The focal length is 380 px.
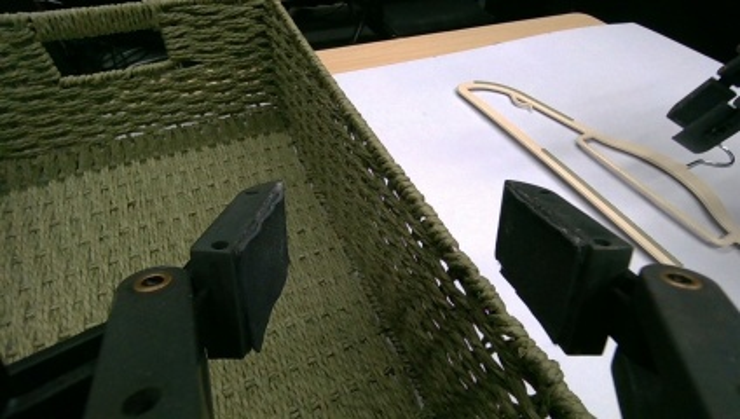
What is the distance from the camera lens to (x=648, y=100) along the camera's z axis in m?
0.465

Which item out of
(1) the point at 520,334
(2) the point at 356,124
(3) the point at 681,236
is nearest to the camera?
(1) the point at 520,334

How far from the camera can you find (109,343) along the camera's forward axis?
5.7cm

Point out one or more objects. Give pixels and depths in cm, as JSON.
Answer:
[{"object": "small metal hook", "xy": [719, 164], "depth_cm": 39.0}]

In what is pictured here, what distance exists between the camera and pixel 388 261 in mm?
209

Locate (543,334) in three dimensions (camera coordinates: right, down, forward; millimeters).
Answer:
(118, 85, 256)

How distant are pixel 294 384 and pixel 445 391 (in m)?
0.088

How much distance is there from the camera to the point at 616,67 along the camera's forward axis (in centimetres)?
51.8

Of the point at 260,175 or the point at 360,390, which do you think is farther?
the point at 260,175

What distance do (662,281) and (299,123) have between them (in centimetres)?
28.5

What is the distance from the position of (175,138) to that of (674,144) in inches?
20.29

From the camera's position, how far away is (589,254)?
0.074 meters

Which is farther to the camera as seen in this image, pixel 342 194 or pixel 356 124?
pixel 342 194

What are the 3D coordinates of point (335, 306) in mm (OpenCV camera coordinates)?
(-23, 64, 251)

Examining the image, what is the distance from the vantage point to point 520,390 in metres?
0.129

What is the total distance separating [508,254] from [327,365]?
0.524 feet

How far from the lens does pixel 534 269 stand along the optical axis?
91 mm

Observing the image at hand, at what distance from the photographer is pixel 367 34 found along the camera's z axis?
1173 millimetres
